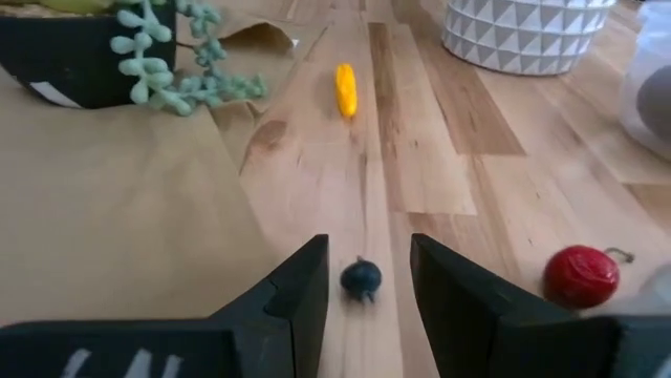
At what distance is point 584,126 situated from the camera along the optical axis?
0.743 ft

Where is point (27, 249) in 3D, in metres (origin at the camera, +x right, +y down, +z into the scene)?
(-0.122, 0.023, 0.131)

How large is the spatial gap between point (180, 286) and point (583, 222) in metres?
0.180

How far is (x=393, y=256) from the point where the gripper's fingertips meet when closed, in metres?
0.034

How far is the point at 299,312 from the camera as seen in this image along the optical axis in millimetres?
63

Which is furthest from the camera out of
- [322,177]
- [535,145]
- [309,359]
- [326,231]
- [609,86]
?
[609,86]

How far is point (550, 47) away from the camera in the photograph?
0.857 feet

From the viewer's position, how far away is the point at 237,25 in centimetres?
28.2

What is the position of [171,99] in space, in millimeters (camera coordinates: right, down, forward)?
(-92, -49, 182)

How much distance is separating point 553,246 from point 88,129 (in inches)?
9.54

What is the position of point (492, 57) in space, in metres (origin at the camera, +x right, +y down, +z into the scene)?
(0.124, -0.109, 0.278)

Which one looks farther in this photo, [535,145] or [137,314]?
[535,145]

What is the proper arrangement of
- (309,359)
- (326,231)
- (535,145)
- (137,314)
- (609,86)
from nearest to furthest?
(309,359) → (137,314) → (326,231) → (535,145) → (609,86)

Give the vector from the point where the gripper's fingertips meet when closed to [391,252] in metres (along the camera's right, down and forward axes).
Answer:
(0.010, 0.008, 0.033)

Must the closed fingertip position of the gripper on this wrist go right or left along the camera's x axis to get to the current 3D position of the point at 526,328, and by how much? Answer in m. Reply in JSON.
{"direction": "right", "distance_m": 0.017}

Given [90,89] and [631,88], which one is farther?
[631,88]

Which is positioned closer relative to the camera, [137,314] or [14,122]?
[137,314]

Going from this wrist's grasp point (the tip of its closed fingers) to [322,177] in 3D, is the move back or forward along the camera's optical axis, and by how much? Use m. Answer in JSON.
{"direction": "forward", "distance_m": 0.066}

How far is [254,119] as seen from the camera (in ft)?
0.661

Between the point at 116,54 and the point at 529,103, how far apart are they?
26.4cm

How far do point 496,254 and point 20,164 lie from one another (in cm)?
22.6

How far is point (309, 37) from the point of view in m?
0.320

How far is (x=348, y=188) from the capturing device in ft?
0.560

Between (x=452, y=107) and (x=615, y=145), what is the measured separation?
0.338ft

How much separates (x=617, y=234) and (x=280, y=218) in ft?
0.513

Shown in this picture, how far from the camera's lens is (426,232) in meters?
0.152

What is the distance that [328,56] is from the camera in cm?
29.2
